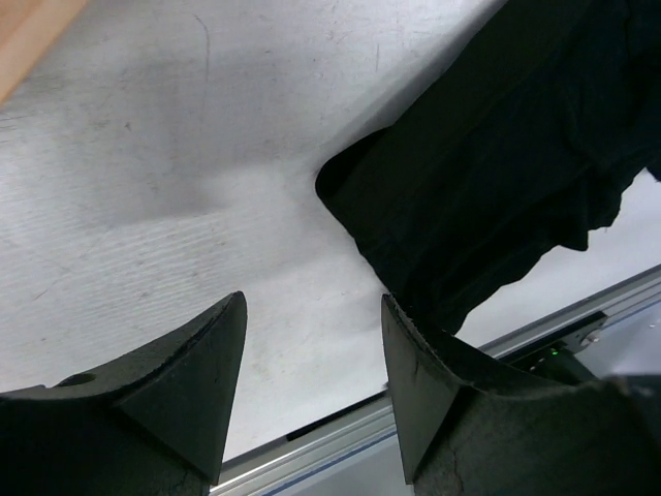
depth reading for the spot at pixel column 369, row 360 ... 31cm.
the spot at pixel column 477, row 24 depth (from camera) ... 17cm.
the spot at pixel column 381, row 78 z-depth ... 17cm.
